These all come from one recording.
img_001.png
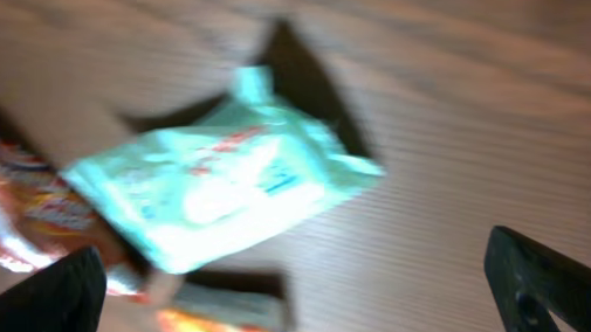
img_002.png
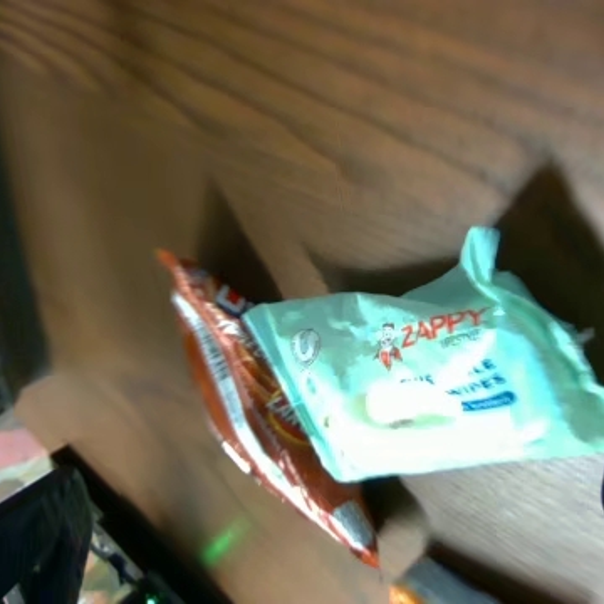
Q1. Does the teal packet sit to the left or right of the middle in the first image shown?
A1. left

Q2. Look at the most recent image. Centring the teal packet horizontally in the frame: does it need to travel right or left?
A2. left

